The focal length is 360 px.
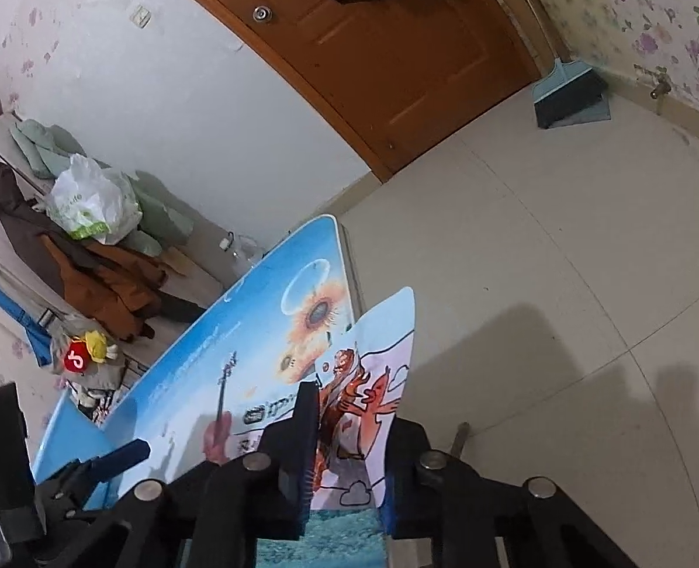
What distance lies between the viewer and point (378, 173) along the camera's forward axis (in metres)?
1.544

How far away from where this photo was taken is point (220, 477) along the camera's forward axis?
0.068 metres

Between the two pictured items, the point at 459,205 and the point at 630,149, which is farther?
the point at 459,205

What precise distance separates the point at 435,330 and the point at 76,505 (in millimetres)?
849

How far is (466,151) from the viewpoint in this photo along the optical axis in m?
1.284

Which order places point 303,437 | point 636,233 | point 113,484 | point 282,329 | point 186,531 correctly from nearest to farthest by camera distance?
1. point 186,531
2. point 303,437
3. point 282,329
4. point 113,484
5. point 636,233

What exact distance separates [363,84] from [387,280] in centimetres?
80.1

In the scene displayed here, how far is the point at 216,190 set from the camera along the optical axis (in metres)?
1.547

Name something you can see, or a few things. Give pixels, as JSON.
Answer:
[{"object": "packet", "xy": [374, 364]}]

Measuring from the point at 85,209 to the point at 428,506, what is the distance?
1376mm

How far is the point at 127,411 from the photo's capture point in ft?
1.374

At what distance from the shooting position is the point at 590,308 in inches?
24.73

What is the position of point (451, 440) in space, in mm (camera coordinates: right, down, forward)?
(216, 325, 678)

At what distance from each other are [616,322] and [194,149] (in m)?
1.622

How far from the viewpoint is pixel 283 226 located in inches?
67.07

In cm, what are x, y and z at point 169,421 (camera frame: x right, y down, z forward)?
(-17.2, 13.0, 29.2)

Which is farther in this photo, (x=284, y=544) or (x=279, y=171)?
(x=279, y=171)

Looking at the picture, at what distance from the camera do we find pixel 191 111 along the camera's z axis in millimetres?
1287
